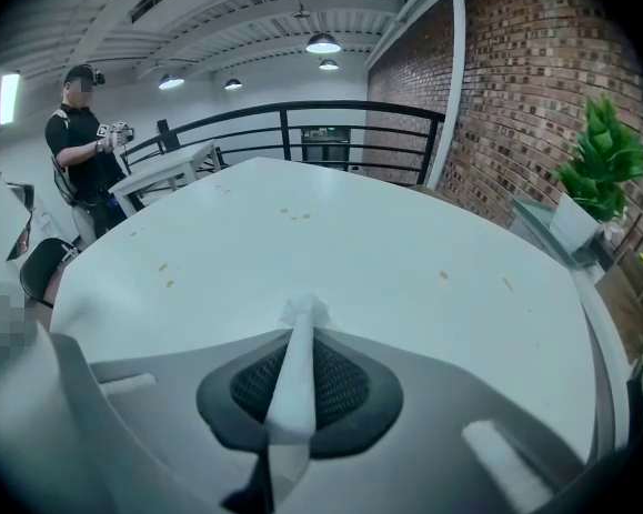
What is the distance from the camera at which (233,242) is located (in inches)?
6.81

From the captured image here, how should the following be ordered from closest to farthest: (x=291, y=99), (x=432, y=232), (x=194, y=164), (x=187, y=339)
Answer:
(x=187, y=339) → (x=432, y=232) → (x=194, y=164) → (x=291, y=99)

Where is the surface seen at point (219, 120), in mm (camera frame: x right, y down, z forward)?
(-1021, -1387, 1189)

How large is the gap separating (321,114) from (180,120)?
14.611 ft

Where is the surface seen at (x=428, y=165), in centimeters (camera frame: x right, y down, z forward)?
(107.3, -87.7, 137.4)

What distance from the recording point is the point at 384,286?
0.14 m

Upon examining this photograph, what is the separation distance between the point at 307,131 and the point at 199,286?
268.31 inches

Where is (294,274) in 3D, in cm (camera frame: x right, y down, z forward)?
(-2.3, 1.6, 14.5)

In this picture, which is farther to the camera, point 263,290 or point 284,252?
point 284,252

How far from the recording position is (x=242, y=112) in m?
1.15

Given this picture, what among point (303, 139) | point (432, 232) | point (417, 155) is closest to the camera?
point (432, 232)

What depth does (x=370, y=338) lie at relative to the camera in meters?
0.11

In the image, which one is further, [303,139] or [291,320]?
[303,139]

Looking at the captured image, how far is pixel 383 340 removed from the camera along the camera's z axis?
0.11 m

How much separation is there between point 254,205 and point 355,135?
6752 millimetres

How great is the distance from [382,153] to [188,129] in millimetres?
3601

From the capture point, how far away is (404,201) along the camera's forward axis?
23.6 cm

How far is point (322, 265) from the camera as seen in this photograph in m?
0.15

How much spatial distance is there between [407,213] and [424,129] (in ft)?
7.45

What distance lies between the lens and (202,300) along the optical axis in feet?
0.40

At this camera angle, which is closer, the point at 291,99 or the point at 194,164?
the point at 194,164

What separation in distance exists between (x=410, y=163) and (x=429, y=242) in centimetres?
254.4

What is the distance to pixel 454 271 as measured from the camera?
0.15 meters
